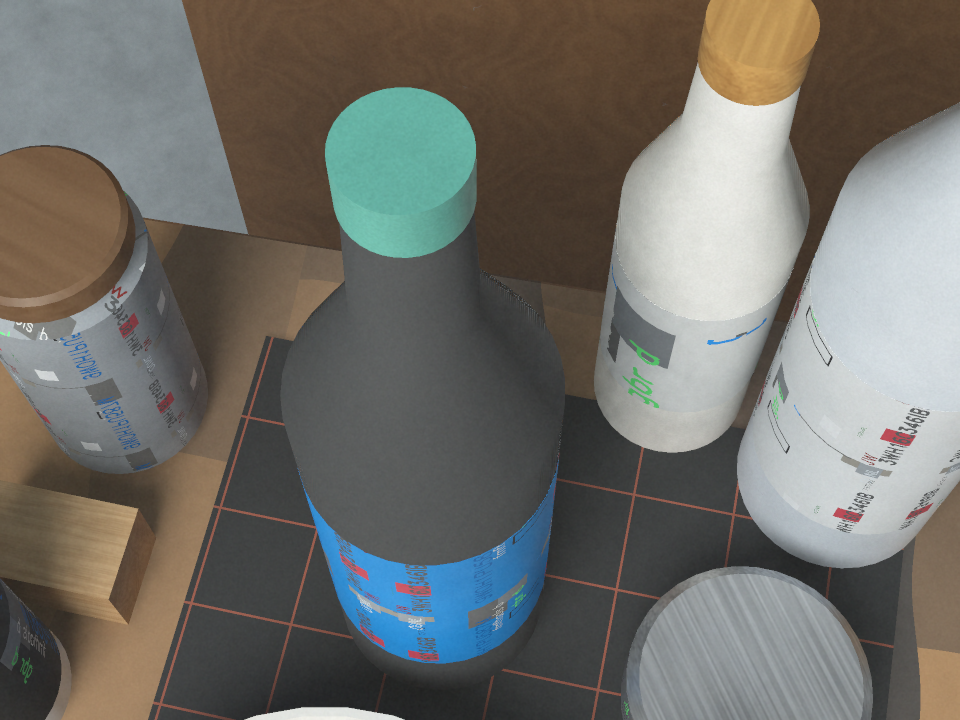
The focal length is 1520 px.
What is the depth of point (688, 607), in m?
0.535
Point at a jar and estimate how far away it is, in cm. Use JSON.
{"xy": [92, 315], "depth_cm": 48.4}
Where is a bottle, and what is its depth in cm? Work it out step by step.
Pixel: (708, 233)
Endpoints: (619, 207), (804, 236)
Apparent span = √((804 − 619)² + (236 − 207)²) = 187 px
Real span ≈ 5.9 cm
Depth = focal length × real span ÷ apparent span = 1520 × 5.9 ÷ 187 = 48.0 cm
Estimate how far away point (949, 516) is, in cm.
58.7
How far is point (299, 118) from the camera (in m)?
1.146
